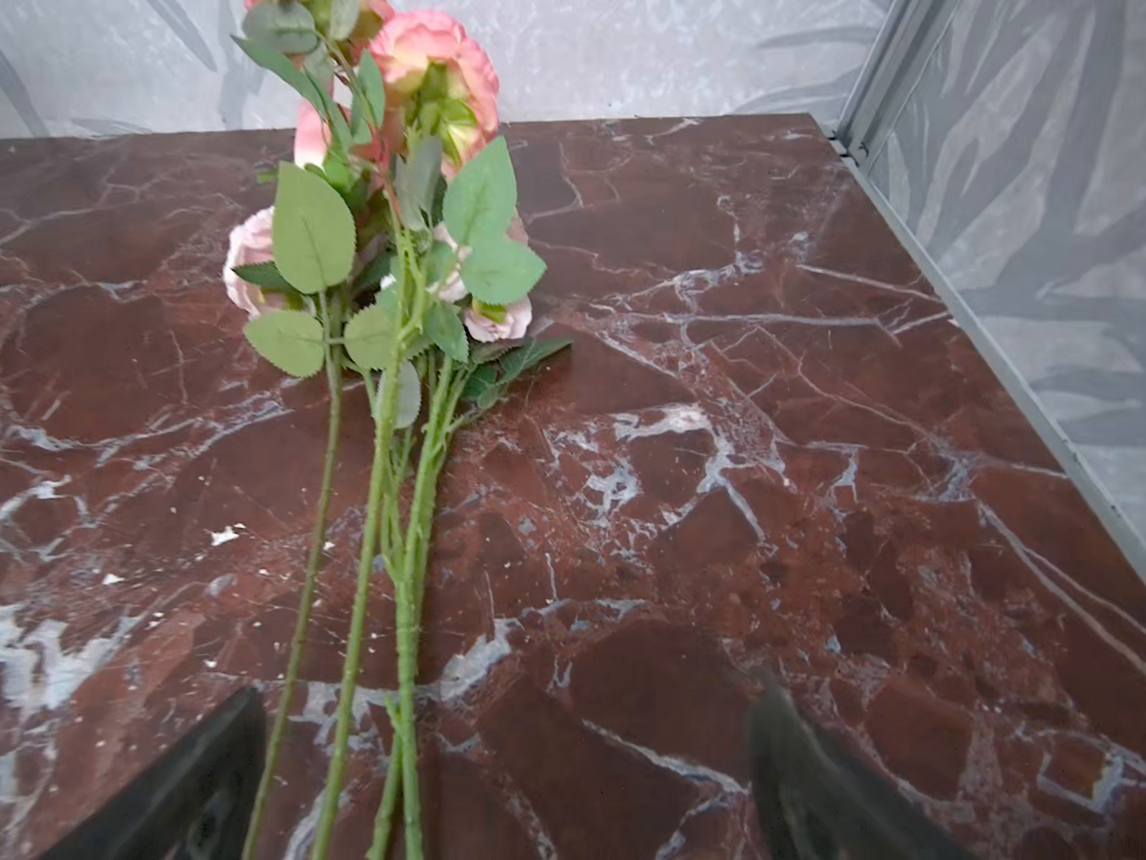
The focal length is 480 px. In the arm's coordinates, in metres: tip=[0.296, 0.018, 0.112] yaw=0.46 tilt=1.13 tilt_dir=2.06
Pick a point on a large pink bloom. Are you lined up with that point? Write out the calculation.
Large pink bloom: pixel (420, 40)
Spot straight below the gripper: (519, 768)
Error right in the image ≈ -0.046 m
Error up in the image ≈ 0.284 m
Image right, in the arm's axes = (cos(yaw), sin(yaw)) = (cos(0.46), sin(0.46)) = (0.896, 0.444)
Image up, in the arm's axes = (-sin(yaw), cos(yaw)) = (-0.444, 0.896)
Move = error right · image right + error up · image up = -0.046 · (0.896, 0.444) + 0.284 · (-0.444, 0.896) = (-0.167, 0.234) m
New position = tip + move = (0.296, 0.018) + (-0.167, 0.234) = (0.129, 0.252) m
Length of the move = √((-0.167)² + 0.234²) = 0.287 m
Lined up (within 0.02 m)? 0.287 ≥ 0.02, so no
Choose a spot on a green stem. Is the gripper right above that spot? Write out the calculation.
Green stem: pixel (329, 306)
Spot straight below the gripper: (519, 768)
Error right in the image ≈ -0.096 m
Error up in the image ≈ 0.184 m
Image right, in the arm's axes = (cos(yaw), sin(yaw)) = (cos(0.46), sin(0.46)) = (0.896, 0.444)
Image up, in the arm's axes = (-sin(yaw), cos(yaw)) = (-0.444, 0.896)
Move = error right · image right + error up · image up = -0.096 · (0.896, 0.444) + 0.184 · (-0.444, 0.896) = (-0.168, 0.122) m
New position = tip + move = (0.296, 0.018) + (-0.168, 0.122) = (0.128, 0.140) m
Length of the move = √((-0.168)² + 0.122²) = 0.208 m
Lined up (within 0.02 m)? 0.208 ≥ 0.02, so no
